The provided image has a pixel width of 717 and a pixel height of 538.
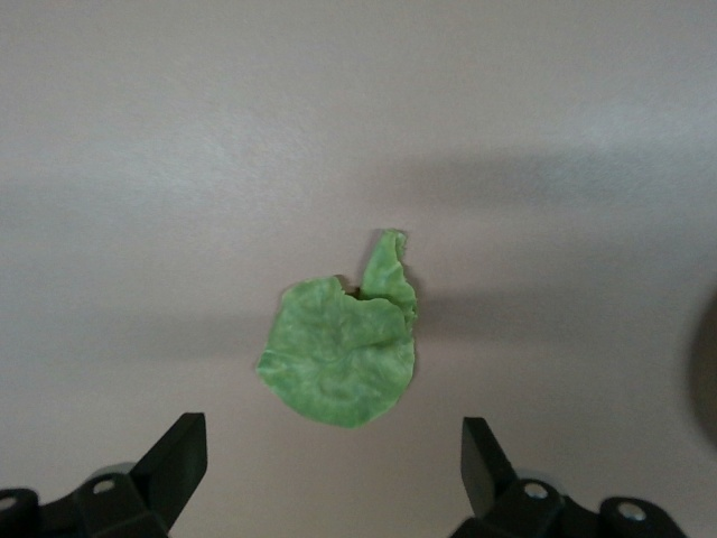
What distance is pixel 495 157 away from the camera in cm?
26.9

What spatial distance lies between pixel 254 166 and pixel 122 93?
0.092 m

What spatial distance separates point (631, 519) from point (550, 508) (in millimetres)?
16

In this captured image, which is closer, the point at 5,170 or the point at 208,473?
the point at 5,170

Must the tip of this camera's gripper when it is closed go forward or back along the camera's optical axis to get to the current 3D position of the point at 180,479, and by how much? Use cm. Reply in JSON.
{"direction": "back", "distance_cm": 3.3}

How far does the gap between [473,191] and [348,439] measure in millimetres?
196

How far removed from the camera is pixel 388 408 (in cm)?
30.8

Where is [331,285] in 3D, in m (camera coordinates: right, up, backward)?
(-0.020, -0.008, -0.286)

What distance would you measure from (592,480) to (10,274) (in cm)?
43.9

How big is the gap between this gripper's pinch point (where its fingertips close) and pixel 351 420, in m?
0.154

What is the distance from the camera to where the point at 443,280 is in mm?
288

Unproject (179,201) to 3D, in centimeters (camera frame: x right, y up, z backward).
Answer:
(-11.8, 4.7, -28.1)

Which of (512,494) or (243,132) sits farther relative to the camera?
(243,132)

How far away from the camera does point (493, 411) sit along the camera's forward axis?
30.8cm

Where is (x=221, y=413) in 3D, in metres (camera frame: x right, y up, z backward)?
(-0.103, -0.101, -0.315)

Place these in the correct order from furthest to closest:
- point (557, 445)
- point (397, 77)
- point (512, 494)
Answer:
point (557, 445) → point (397, 77) → point (512, 494)

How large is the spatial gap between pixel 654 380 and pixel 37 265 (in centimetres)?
43.2

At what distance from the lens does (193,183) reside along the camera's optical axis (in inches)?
10.96

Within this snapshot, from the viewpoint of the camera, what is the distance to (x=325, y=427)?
12.40 inches

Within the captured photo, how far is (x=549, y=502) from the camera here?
101 millimetres

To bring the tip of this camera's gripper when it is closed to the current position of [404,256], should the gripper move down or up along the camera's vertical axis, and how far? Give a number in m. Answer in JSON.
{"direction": "up", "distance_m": 0.074}

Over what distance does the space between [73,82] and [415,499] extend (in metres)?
0.367

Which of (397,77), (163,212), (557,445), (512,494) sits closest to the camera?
(512,494)

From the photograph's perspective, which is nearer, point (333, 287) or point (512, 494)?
point (512, 494)

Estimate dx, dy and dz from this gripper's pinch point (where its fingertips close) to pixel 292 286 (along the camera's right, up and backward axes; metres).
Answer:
(-0.036, 0.054, -0.129)

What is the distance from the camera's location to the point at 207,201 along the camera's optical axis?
281mm

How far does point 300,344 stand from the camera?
0.295m
